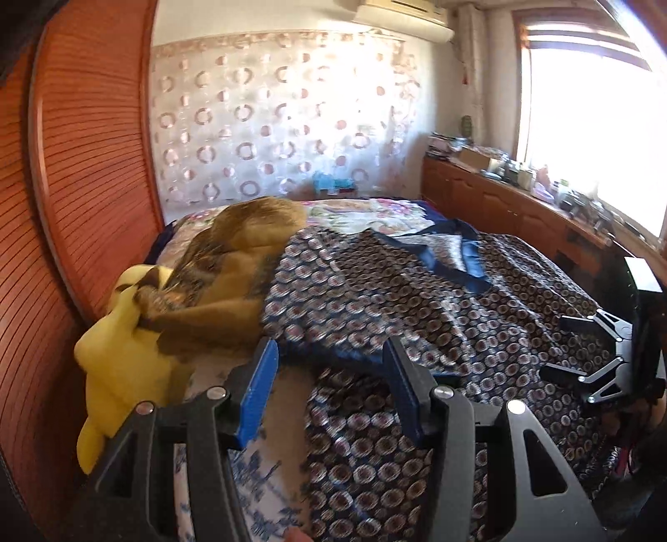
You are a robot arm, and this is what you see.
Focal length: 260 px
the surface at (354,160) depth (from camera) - 200 cm.
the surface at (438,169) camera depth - 197 cm.
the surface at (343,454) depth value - 16 cm.
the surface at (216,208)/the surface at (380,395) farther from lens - The surface at (216,208).
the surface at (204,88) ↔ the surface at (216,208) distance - 109 cm.
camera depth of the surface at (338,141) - 190 cm.
